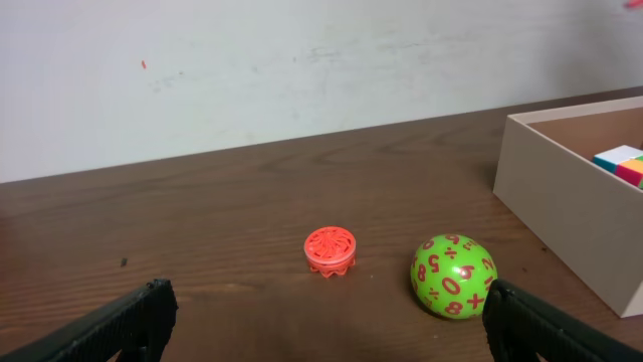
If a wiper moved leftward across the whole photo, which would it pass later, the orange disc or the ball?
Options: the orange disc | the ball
the orange disc
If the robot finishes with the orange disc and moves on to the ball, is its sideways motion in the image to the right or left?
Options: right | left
right
